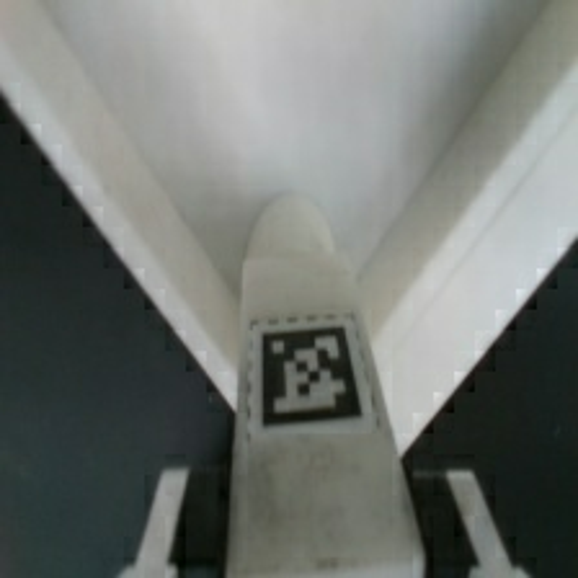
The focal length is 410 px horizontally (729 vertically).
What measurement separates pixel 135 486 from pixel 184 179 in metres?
0.08

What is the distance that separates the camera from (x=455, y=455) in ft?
0.58

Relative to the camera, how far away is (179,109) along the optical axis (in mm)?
132

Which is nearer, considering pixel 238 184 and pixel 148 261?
pixel 148 261

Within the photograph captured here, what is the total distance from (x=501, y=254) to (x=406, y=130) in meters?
0.04

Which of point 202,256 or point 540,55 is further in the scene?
point 202,256

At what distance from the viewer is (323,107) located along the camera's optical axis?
5.26 inches

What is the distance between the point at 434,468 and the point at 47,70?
0.16m

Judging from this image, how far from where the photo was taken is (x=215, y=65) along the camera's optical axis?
12.9 centimetres

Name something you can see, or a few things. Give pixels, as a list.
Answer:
- leg [310, 362]

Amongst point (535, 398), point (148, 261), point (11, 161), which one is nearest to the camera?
point (148, 261)

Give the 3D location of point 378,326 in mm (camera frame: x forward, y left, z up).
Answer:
(128, -27, -7)

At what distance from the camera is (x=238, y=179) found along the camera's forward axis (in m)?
0.14

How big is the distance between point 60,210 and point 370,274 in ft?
0.36

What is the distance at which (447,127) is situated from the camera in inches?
5.37

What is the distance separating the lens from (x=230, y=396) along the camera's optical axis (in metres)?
0.13

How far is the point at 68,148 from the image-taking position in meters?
0.11

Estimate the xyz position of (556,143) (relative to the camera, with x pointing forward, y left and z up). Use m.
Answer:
(0.113, -0.072, 0.022)
